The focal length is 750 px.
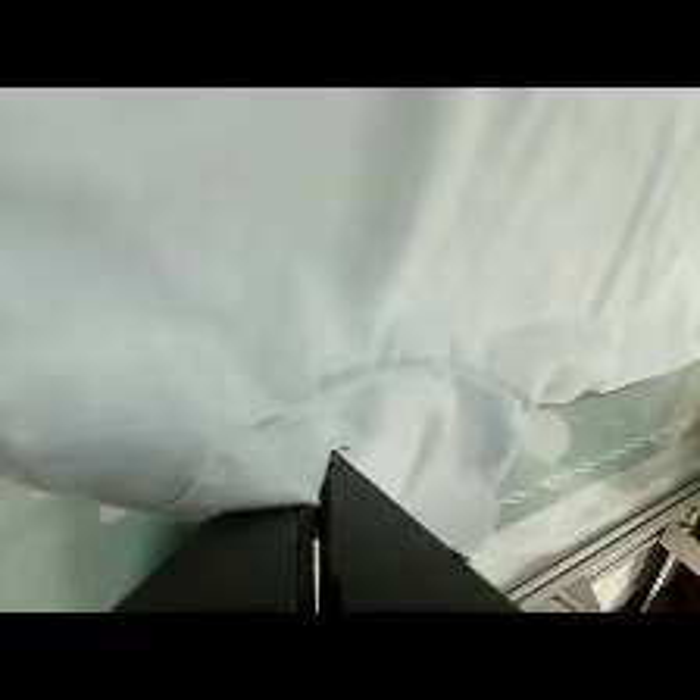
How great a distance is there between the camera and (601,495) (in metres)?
0.451

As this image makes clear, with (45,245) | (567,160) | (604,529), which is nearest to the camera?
(45,245)

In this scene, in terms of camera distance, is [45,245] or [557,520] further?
[557,520]

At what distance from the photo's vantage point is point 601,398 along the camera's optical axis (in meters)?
0.385

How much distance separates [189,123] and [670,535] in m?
0.521

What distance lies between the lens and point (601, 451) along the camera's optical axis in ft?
1.377

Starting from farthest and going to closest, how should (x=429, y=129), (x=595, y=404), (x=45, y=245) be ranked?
(x=595, y=404)
(x=429, y=129)
(x=45, y=245)

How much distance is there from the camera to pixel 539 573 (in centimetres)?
42.8

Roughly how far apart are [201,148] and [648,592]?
0.571m

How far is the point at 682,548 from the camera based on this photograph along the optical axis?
0.556 m

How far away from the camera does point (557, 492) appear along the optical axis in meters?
0.397

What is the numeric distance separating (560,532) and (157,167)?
0.349 meters

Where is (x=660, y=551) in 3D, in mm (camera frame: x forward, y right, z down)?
(570, 254, 144)

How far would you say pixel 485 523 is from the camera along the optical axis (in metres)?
0.338

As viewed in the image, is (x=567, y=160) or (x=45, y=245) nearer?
(x=45, y=245)

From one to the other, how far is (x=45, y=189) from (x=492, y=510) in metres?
0.250

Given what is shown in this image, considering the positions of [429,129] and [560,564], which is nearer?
[429,129]

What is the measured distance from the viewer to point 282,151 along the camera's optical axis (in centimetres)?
17.2

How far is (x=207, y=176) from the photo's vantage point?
16.2 centimetres

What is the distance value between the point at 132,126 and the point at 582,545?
1.334 feet

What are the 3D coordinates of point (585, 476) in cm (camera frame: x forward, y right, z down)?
(41.8, 14.5, 6.4)

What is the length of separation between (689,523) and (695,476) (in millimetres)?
41

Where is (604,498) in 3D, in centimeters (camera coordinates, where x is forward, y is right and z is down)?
(45.6, 16.9, 8.3)
